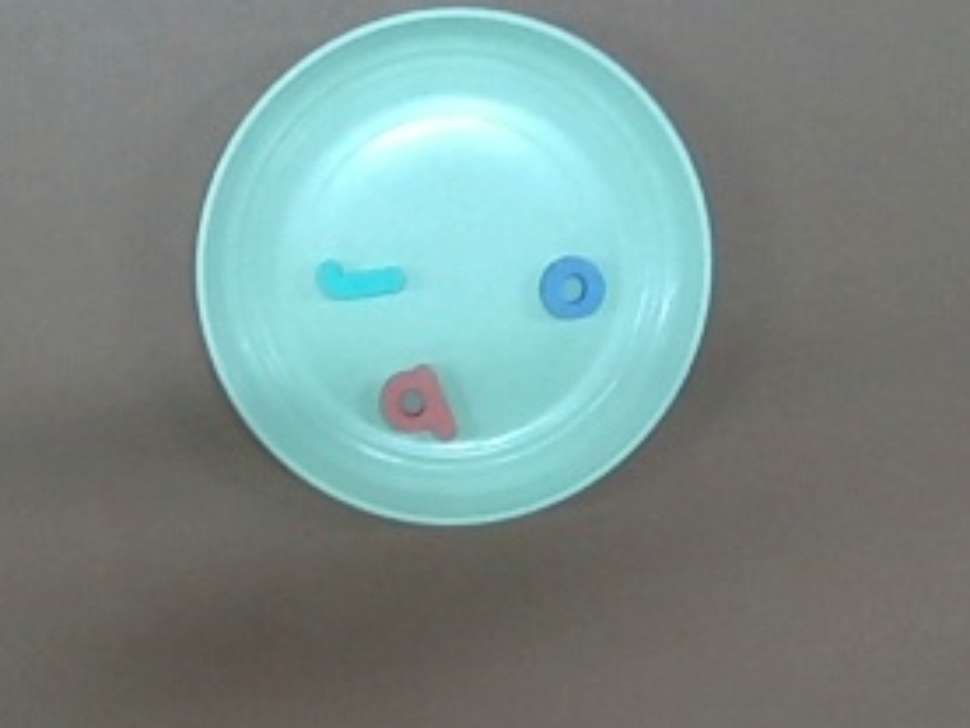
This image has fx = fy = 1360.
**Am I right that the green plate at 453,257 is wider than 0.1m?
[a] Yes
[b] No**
a

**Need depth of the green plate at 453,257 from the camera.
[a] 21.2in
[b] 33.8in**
a

